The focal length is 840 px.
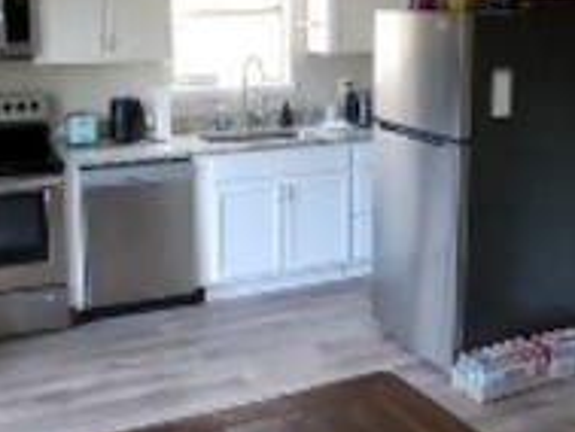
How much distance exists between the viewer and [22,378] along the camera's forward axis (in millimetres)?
3807

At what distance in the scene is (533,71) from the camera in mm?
3588

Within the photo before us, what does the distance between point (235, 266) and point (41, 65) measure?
1.54 metres

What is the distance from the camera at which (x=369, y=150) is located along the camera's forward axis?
4.86 meters

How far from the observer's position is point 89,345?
4.16 meters

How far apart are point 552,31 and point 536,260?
103cm

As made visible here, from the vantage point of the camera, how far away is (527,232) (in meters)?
3.79

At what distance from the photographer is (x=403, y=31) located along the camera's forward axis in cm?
379

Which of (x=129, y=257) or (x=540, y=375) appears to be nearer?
(x=540, y=375)

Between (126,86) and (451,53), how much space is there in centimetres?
208

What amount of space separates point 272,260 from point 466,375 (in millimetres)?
1461

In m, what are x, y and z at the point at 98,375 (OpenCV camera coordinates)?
(-0.84, 0.70, 3.82)

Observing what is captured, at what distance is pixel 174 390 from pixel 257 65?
2256 mm

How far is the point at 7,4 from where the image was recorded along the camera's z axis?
4123 millimetres

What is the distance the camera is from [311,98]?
5.32m

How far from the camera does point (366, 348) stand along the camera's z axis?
13.5 feet

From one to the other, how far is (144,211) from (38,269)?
0.60 meters

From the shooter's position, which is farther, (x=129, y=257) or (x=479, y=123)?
(x=129, y=257)

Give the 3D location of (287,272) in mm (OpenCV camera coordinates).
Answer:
(-1, 310, 4850)

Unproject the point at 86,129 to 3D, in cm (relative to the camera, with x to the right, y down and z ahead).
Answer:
(-109, -48, 453)
